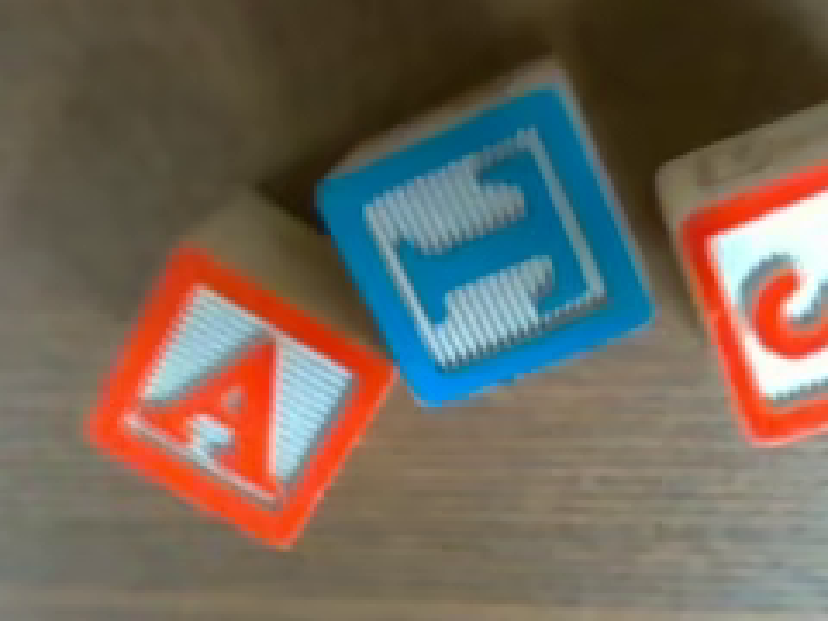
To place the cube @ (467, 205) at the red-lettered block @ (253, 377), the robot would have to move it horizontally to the left in the image.
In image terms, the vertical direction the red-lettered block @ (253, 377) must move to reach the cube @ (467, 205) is up.
